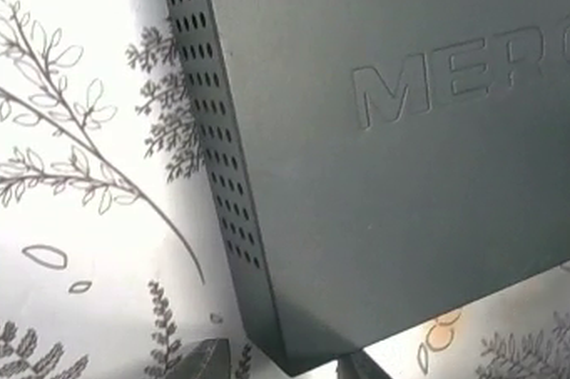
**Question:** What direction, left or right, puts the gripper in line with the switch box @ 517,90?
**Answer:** Right

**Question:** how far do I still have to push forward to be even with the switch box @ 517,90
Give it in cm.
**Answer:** 3.5 cm

